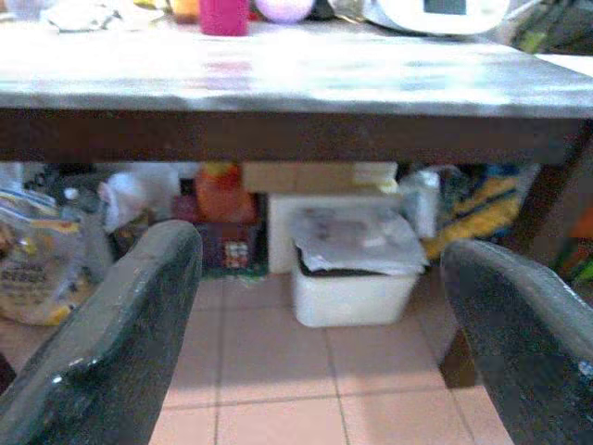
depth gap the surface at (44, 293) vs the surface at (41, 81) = 20.0in.
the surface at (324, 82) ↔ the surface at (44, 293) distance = 34.0in.
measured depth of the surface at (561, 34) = 35.7in.
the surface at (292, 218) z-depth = 40.1in.
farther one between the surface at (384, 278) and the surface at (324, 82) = The surface at (384, 278).
